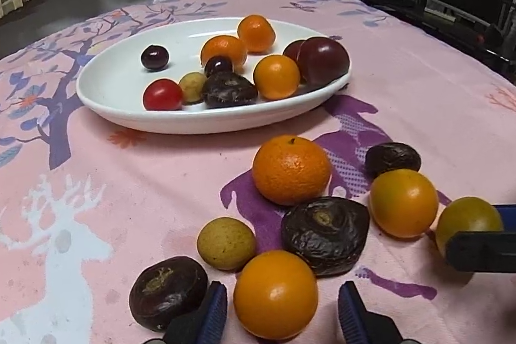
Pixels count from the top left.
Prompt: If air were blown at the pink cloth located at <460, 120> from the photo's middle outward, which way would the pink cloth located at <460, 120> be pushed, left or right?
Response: Right

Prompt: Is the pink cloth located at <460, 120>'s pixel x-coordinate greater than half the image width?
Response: Yes

